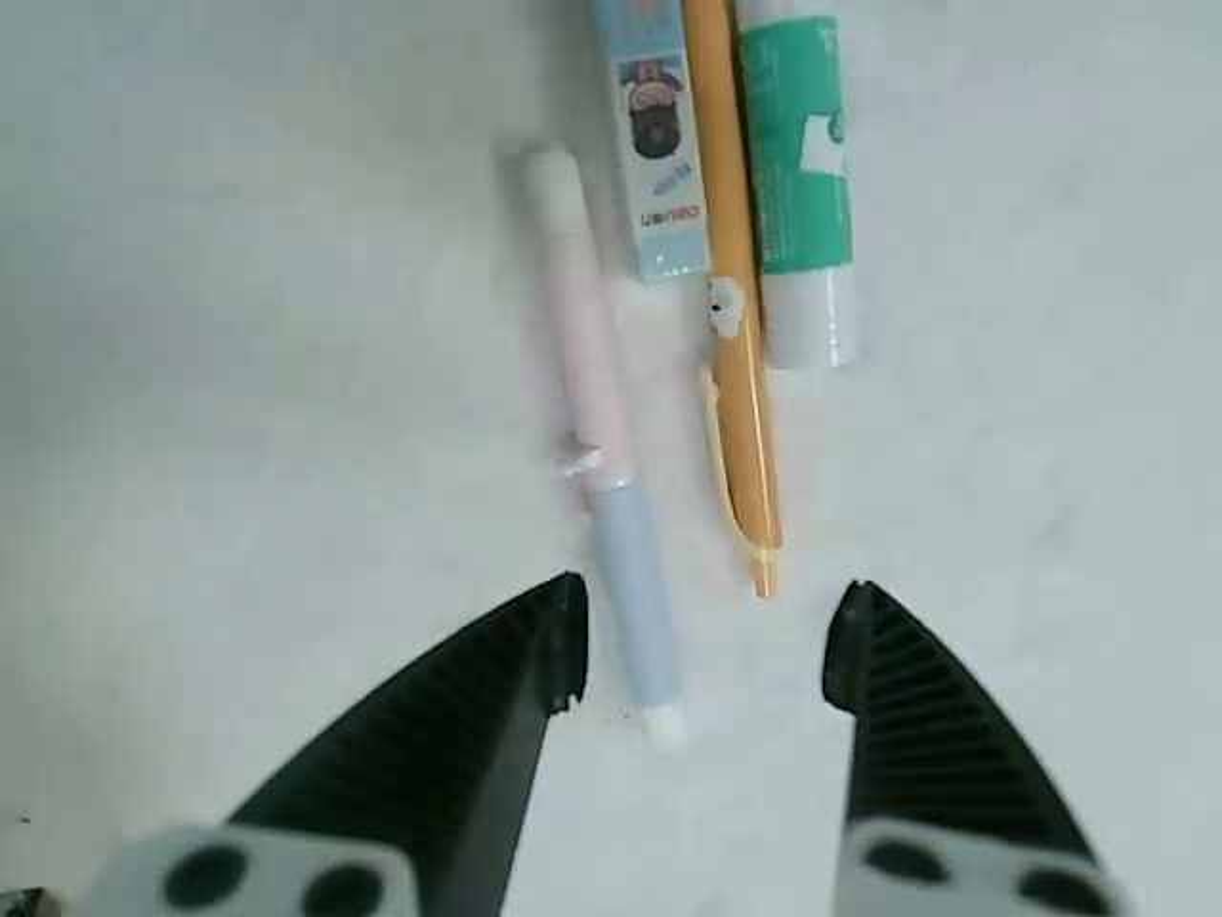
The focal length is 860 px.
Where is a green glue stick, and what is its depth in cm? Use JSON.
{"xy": [791, 37], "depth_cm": 17.6}
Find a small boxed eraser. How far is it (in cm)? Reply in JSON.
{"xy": [669, 228], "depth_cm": 18.3}
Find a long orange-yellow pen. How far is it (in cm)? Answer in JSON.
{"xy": [739, 411], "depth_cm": 20.4}
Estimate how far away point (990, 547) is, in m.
0.230
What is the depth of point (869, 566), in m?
0.226
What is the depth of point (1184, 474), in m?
0.235
